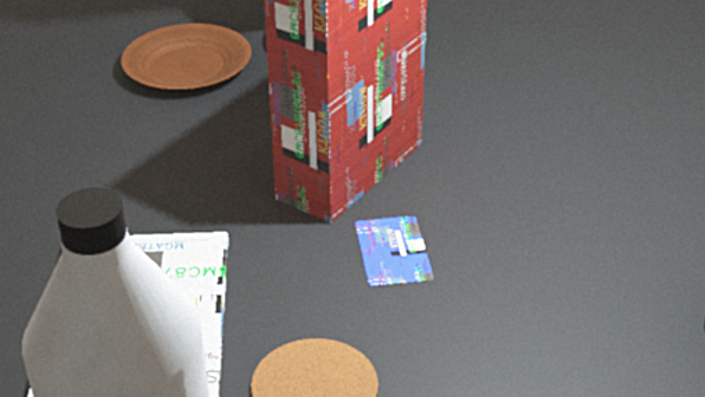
The distance between the camera and the bottle at (121,379) comes out to 51 cm.
Of the pair the coaster at (314,387) and the card at (393,251), the one farther out is the card.
The depth of the spot at (480,75) exceeds that of the spot at (181,253) by 25 cm.
The distance from the camera to the spot at (386,50) is 96 cm.
The box at (346,63) lies at roughly 91 cm from the camera.
The range from the camera to the spot at (4,272) is 94 cm.
From the coaster at (314,387) to the bottle at (121,379) it is 33 cm.
